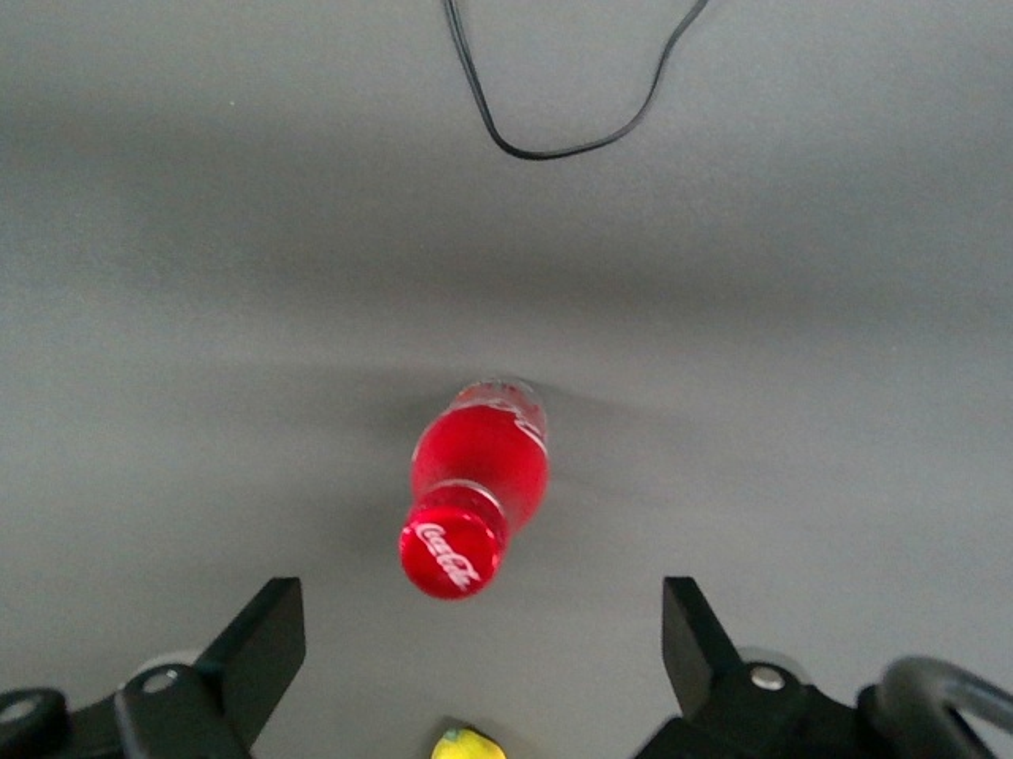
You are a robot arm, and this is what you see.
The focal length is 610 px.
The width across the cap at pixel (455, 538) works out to 2.6 cm.
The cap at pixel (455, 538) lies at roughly 15.5 cm from the camera.
